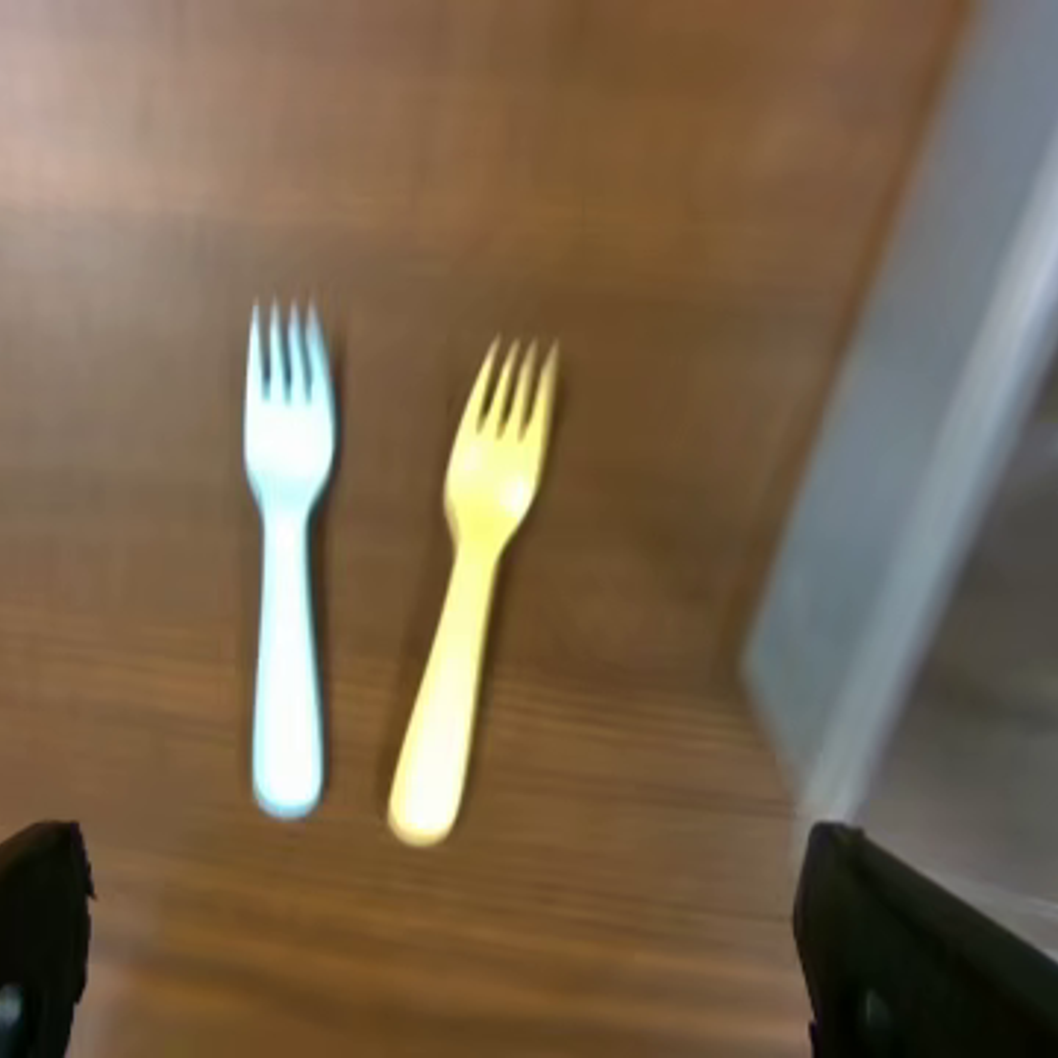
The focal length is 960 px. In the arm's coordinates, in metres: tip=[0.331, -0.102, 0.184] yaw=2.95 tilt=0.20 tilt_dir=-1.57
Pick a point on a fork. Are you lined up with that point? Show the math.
Fork: pixel (495, 465)
Where the gripper would land: (472, 482)
Offset right in the image ≈ 0.006 m
Offset up in the image ≈ 0.005 m
Image right, in the arm's axes = (cos(yaw), sin(yaw)) = (cos(2.95), sin(2.95)) = (-0.982, 0.190)
Image up, in the arm's axes = (-sin(yaw), cos(yaw)) = (-0.190, -0.982)
Move = offset right · image right + offset up · image up = 0.006 · (-0.982, 0.190) + 0.005 · (-0.190, -0.982) = (-0.007, -0.004) m
Target = tip + move = (0.331, -0.102) + (-0.007, -0.004) = (0.324, -0.106) m
Distance to move = √((-0.007)² + (-0.004)²) = 0.008 m
Lined up (within 0.02 m)? 0.008 < 0.02, so yes
